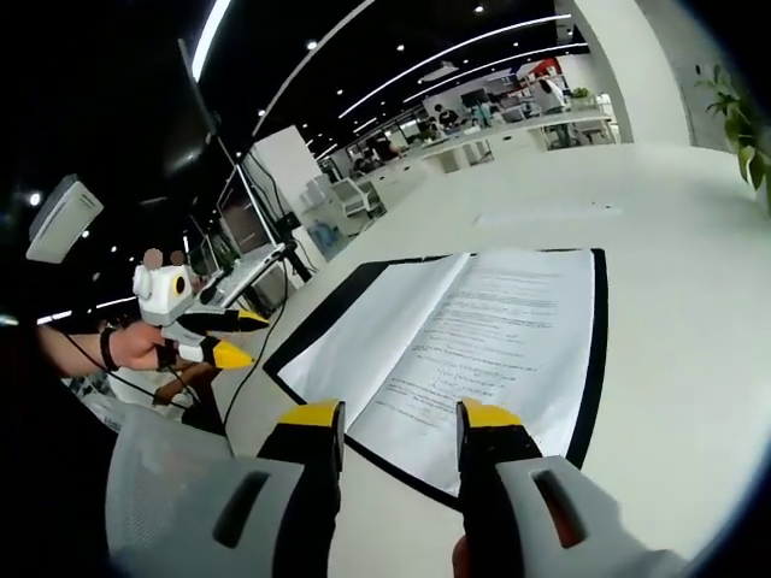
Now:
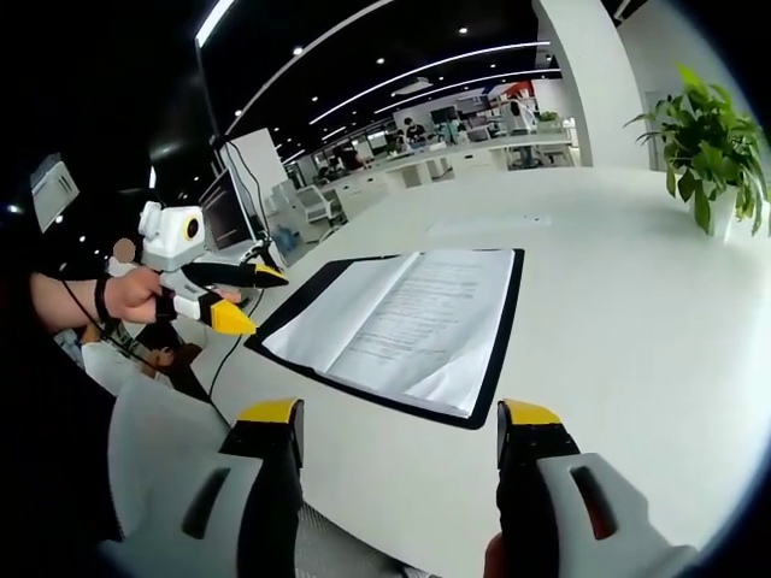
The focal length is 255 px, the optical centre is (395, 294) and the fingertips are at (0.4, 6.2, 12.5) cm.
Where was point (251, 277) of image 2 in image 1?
[235, 323]
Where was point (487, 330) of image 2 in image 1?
[576, 366]
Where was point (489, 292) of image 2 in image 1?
[572, 313]
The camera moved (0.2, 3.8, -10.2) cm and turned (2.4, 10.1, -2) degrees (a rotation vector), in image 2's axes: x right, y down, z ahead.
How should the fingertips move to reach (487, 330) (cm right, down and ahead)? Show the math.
Match in image 1: (576, 366)
Lens distortion: too large to triangulate
Depth ≈ 26.9 cm
Right of the camera ≈ 10.2 cm
Down from the camera ≈ 4.0 cm
Offset = (right, down, depth) - fingertips = (10.2, 4.0, 26.9) - (0.4, 6.2, 12.5) = (9.8, -2.2, 14.4) cm
Would closing now pinch that exact spot? no
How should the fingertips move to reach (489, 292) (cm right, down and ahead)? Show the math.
Match in image 1: (572, 313)
Lens distortion: too large to triangulate
Depth ≈ 32.9 cm
Right of the camera ≈ 12.8 cm
Down from the camera ≈ -0.3 cm
Offset = (right, down, depth) - fingertips = (12.8, -0.3, 32.9) - (0.4, 6.2, 12.5) = (12.4, -6.5, 20.4) cm
Would closing now pinch that exact spot? no
